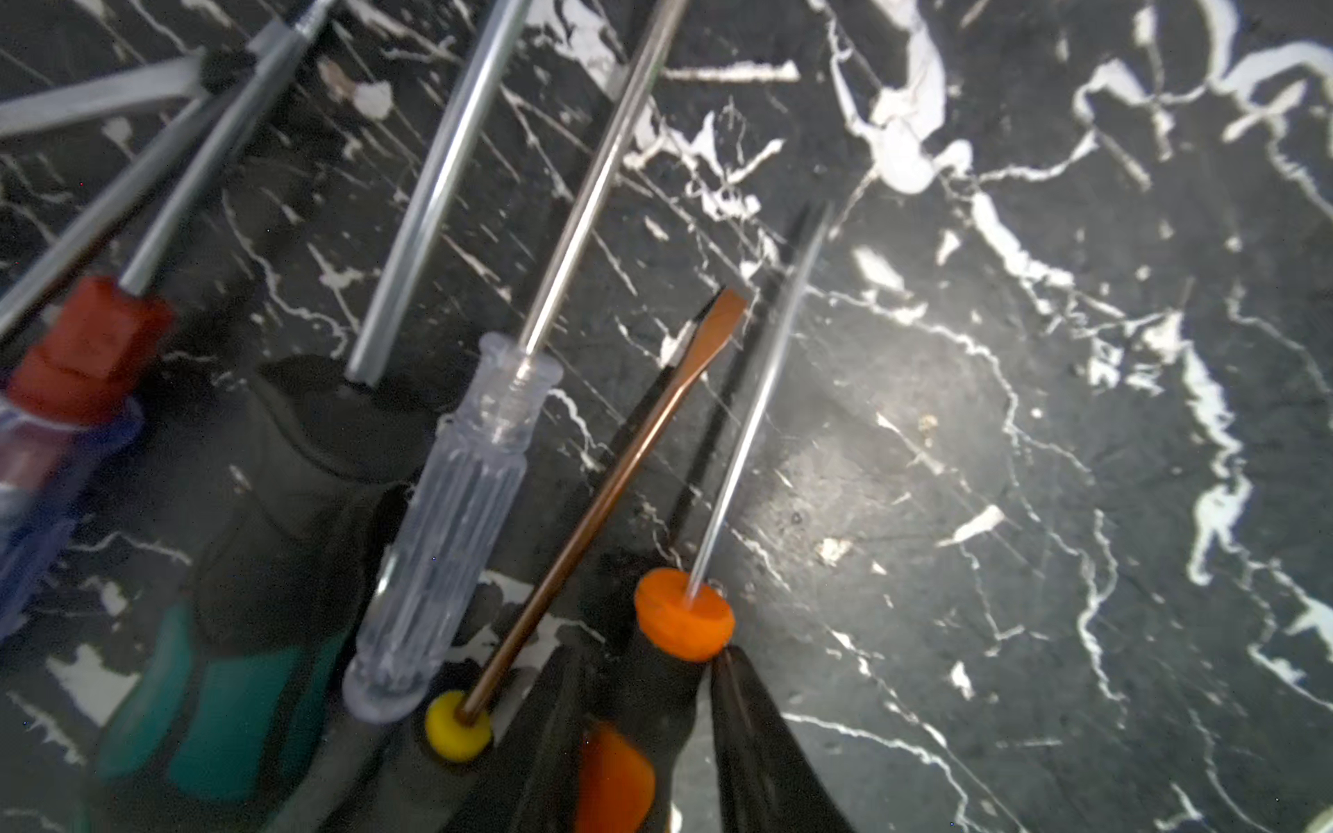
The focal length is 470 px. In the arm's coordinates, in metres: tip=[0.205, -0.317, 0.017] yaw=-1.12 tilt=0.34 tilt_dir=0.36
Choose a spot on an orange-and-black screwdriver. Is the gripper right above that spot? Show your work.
Orange-and-black screwdriver: pixel (686, 613)
Where the gripper would land: (651, 647)
Error right in the image ≈ 0.006 m
Error up in the image ≈ 0.015 m
Image right, in the arm's axes = (cos(yaw), sin(yaw)) = (cos(-1.12), sin(-1.12)) = (0.436, -0.900)
Image up, in the arm's axes = (-sin(yaw), cos(yaw)) = (0.900, 0.436)
Move = error right × image right + error up × image up = 0.006 × (0.436, -0.900) + 0.015 × (0.900, 0.436) = (0.016, 0.001) m
Goal = tip + move = (0.205, -0.317) + (0.016, 0.001) = (0.221, -0.316) m
Distance to move = √(0.016² + 0.001²) = 0.016 m
Lined up (within 0.02 m)? 0.016 < 0.02, so yes
